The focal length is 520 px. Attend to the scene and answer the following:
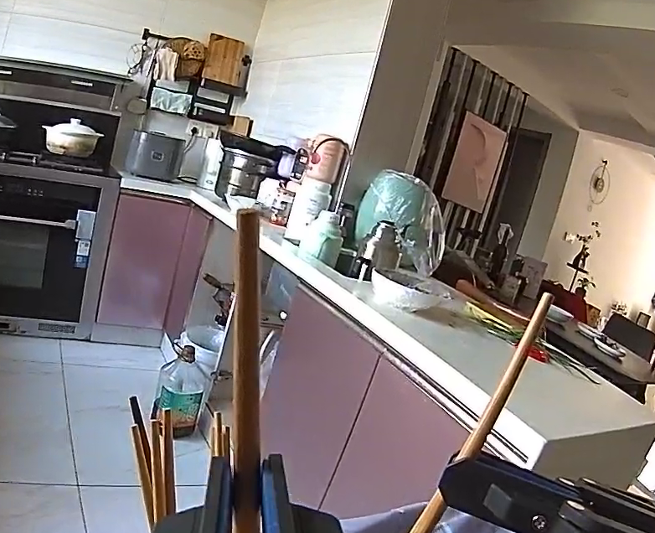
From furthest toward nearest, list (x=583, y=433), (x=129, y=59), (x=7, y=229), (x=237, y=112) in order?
1. (x=237, y=112)
2. (x=129, y=59)
3. (x=7, y=229)
4. (x=583, y=433)

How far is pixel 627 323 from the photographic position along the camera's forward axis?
2.78 meters

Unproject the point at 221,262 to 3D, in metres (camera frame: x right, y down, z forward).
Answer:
(-0.421, -0.018, 2.034)

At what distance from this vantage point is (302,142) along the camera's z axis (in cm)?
195.8

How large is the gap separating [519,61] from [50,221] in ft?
10.99

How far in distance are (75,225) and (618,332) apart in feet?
9.89

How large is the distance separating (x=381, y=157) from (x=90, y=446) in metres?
1.46

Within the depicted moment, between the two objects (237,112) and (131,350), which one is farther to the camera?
(237,112)

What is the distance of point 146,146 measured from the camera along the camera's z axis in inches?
87.34

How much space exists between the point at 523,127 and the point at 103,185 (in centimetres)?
349.1

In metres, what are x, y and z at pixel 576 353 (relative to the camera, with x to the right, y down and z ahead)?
(0.976, 0.297, 1.815)

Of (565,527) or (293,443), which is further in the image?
(293,443)

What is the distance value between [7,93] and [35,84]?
0.15m

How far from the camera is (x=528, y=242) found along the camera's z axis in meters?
4.47

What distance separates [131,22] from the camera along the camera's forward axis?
7.850 ft

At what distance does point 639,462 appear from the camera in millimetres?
993

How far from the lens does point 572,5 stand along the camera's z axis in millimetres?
2209

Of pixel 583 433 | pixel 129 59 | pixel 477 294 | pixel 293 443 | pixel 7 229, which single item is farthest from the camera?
pixel 129 59

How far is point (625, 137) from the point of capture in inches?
153.00

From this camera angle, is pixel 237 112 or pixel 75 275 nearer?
pixel 75 275

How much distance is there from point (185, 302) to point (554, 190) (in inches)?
143.05

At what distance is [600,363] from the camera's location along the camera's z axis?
1777 mm

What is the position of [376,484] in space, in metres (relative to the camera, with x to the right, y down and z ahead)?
(0.112, 0.443, 0.996)
